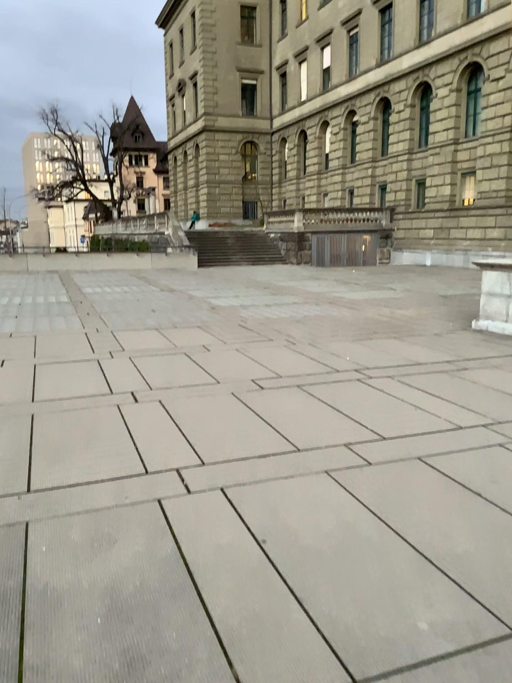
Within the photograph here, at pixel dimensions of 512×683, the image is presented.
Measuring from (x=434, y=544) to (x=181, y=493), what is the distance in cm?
152

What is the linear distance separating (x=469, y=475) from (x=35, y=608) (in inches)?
109

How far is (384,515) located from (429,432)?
1.60 meters

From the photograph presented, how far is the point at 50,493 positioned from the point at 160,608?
141cm

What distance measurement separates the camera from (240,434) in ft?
15.1

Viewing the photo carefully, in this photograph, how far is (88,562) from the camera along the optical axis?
2.76m

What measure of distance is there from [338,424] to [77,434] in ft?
7.16

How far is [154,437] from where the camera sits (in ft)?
14.7

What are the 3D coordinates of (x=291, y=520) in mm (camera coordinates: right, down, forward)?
(202, 1050, 3191)

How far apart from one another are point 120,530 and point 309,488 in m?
1.21

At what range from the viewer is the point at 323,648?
2195 mm

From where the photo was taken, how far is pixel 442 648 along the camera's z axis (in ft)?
7.20

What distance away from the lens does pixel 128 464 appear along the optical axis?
12.9 feet

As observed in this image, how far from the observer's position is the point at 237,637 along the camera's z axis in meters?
2.25

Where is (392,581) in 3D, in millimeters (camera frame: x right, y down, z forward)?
(635, 1146, 2621)

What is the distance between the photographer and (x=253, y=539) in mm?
2990

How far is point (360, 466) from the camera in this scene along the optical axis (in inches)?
155

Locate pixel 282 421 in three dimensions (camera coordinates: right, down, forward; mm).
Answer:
(242, 765, 4945)
